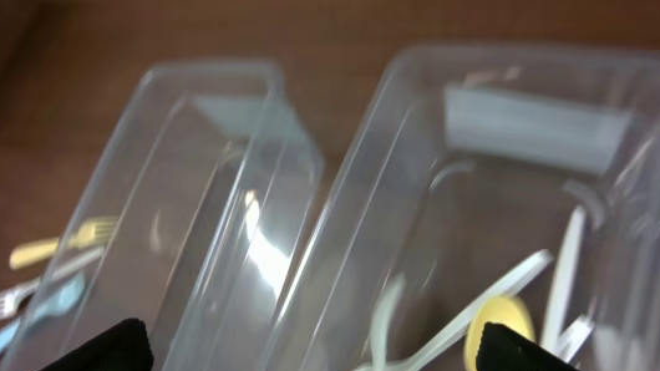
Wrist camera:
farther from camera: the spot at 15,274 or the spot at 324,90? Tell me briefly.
The spot at 15,274, by depth.
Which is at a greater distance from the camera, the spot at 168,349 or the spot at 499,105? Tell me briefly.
The more distant is the spot at 168,349.
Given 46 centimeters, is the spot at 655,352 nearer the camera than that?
Yes.
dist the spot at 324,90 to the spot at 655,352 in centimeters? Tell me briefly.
About 28.2 centimeters apart.
